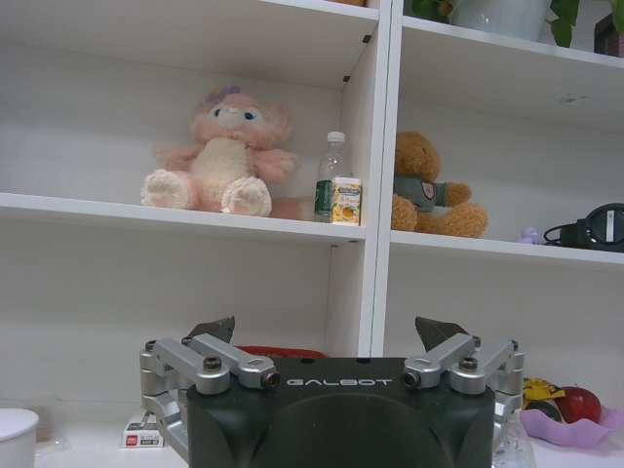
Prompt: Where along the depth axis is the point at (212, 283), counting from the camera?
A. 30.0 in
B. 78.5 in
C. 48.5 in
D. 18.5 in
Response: A. 30.0 in

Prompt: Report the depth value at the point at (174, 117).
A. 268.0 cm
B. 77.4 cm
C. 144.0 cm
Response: B. 77.4 cm

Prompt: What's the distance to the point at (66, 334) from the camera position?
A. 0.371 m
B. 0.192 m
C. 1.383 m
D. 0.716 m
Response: D. 0.716 m

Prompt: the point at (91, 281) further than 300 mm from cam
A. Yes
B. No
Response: A. Yes

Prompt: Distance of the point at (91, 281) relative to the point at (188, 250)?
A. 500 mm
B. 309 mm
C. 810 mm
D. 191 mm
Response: D. 191 mm

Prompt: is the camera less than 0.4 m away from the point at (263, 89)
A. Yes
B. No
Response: B. No

